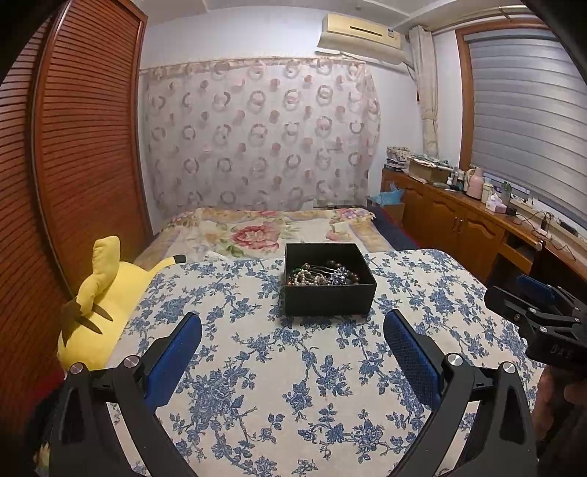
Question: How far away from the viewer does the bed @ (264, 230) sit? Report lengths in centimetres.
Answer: Around 127.8 cm.

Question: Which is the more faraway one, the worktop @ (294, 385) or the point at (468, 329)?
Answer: The farther one is the point at (468, 329).

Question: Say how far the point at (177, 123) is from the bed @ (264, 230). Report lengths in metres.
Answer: ~1.463 m

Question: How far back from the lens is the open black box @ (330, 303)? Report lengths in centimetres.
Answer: The open black box @ (330, 303) sits about 31.1 cm away.

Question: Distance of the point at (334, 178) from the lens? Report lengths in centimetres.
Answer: Depth: 217.3 cm.

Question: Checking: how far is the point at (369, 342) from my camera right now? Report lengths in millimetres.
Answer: I'd estimate 275 mm.

